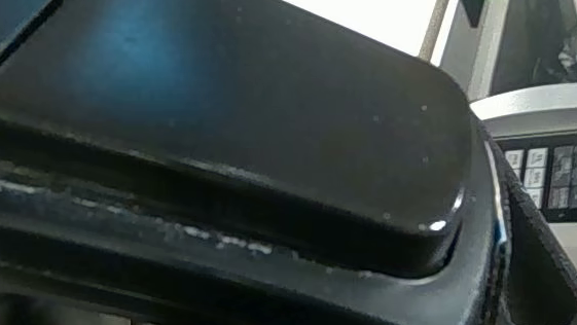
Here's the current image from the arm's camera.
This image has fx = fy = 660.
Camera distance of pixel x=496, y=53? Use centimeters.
The depth is 67.8 centimeters.

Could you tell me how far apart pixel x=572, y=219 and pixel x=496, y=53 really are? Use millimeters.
Straight line: 249 millimeters.

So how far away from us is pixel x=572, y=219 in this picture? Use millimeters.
Its depth is about 484 millimeters.

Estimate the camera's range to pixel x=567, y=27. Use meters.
Roughly 0.641 meters from the viewpoint.

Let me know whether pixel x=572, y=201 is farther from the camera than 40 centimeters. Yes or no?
yes

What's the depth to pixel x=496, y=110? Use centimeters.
Roughly 57.5 centimeters from the viewpoint.

